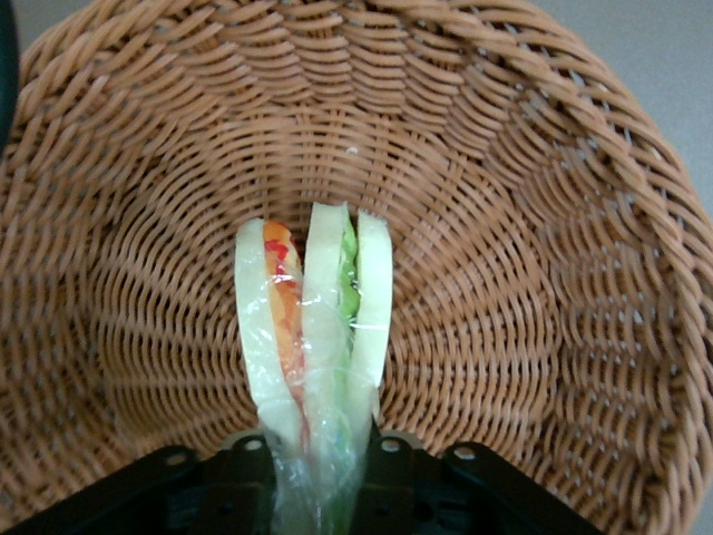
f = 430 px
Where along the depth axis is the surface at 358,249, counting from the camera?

15.9 cm.

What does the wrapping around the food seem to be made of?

It seems to be made of thin, clear plastic.

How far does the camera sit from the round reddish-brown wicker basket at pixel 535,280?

18.1 cm.

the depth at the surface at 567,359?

18.5 cm.

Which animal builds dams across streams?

The beaver

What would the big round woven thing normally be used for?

Holding or carrying things

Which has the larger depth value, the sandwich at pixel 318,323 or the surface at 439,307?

The surface at 439,307.

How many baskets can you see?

Just one

